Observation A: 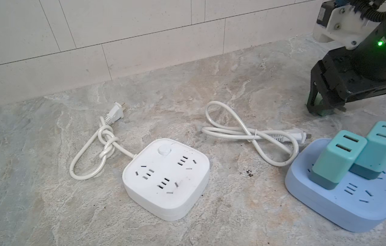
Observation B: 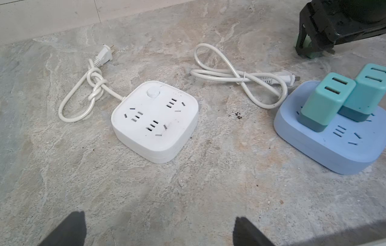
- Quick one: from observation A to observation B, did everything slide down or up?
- up
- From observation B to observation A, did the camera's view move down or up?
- up
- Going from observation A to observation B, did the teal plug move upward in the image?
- yes
